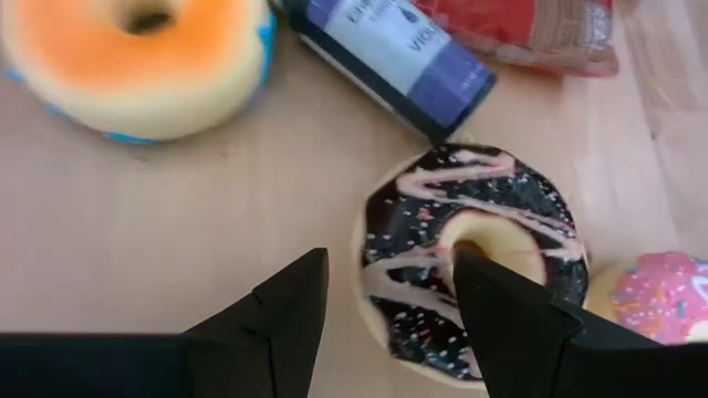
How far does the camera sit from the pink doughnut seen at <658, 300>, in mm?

124

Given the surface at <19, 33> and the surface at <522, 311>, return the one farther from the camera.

surface at <19, 33>

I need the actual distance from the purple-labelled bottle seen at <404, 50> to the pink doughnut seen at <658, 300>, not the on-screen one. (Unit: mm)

124

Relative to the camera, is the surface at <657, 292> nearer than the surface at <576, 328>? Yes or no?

no

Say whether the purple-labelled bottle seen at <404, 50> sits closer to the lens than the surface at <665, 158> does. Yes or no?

yes

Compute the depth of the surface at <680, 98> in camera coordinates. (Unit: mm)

187

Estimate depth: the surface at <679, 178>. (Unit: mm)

174

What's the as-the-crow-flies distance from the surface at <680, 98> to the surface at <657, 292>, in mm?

125

